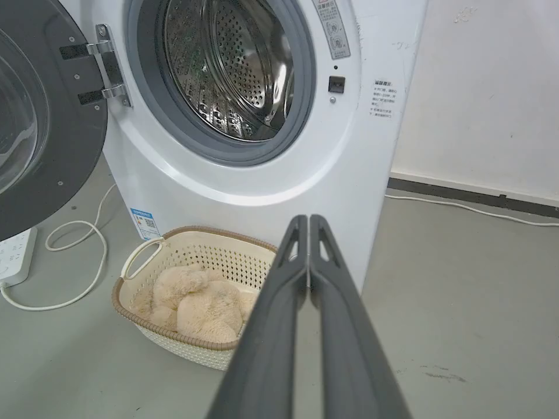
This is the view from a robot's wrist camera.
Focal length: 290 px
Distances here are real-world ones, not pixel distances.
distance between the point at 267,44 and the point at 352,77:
46 centimetres.
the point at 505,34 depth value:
65 centimetres.
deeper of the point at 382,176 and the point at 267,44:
The point at 267,44.
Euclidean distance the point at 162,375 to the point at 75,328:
25 centimetres.
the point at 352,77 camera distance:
38 centimetres.
